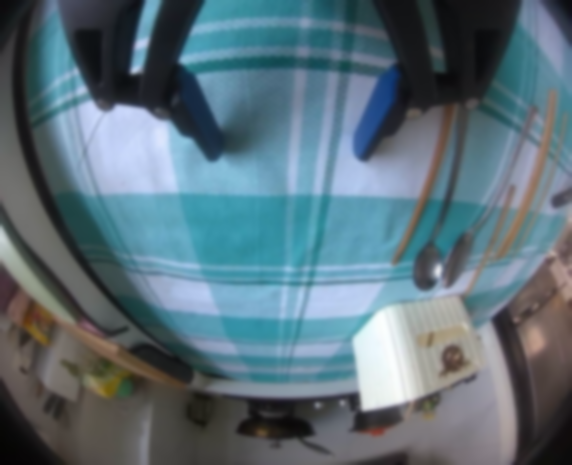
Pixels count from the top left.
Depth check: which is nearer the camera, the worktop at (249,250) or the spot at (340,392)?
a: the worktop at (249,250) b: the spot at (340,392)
a
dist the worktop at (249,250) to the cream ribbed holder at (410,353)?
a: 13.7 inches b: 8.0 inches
b
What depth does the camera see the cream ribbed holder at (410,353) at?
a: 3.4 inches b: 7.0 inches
b
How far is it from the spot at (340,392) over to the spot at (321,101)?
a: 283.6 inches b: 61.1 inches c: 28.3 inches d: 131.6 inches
c
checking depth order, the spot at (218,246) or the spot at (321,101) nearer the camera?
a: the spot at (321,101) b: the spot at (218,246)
a
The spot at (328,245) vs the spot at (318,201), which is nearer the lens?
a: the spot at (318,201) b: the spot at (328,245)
a
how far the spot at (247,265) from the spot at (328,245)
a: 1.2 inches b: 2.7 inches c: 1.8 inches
b
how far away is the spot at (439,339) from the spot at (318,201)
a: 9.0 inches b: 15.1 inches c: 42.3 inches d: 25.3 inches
a
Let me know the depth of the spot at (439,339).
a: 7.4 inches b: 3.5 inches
a
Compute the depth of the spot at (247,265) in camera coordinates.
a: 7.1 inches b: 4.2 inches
a
